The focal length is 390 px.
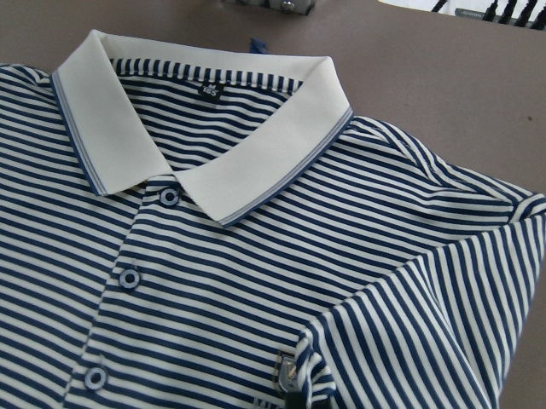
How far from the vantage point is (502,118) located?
0.845 ft

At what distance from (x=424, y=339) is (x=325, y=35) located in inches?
8.24

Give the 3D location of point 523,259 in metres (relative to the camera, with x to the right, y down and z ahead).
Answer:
(0.130, 0.029, 0.205)

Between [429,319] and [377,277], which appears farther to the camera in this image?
[377,277]

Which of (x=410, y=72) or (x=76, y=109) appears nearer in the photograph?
(x=76, y=109)

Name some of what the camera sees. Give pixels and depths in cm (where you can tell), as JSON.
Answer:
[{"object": "chest logo", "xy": [287, 373]}, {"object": "placket buttons", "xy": [130, 279], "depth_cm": 21.0}]

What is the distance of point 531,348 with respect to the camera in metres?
0.21

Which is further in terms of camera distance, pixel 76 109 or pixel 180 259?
pixel 76 109

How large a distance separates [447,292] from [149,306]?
154mm

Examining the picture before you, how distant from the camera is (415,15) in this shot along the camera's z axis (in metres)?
0.29

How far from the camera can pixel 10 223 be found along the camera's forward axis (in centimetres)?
22.1

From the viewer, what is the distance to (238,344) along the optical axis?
20.3 centimetres

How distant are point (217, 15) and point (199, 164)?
0.12 metres

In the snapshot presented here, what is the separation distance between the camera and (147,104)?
10.00 inches

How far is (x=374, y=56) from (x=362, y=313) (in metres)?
0.18

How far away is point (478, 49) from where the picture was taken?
0.28 meters

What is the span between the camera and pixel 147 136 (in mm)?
239

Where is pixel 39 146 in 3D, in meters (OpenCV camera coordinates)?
(-0.143, -0.035, 0.241)
